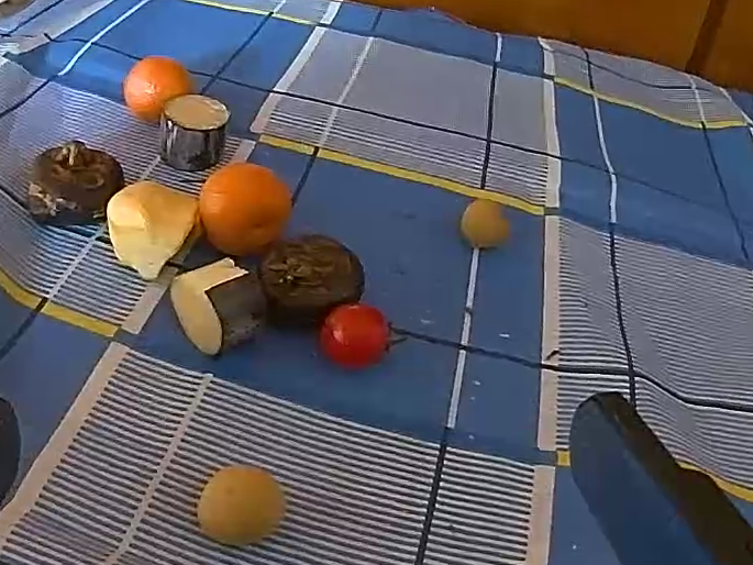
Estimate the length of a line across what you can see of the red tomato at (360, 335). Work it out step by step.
True size ≈ 2.7 cm
Opposite edges: (320, 335), (389, 335)
Apparent size = 389 - 320 = 69 px
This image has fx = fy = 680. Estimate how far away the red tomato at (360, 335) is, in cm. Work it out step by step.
Distance from the camera = focal length × true size / apparent size = 680 × 2.7 / 69 = 26.6 cm
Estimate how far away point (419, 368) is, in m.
0.266
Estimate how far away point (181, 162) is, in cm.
35.0
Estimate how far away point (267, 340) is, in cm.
27.0
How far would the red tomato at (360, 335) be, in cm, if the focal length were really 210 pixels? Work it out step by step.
Distance from the camera = focal length × true size / apparent size = 210 × 2.7 / 69 = 8.2 cm
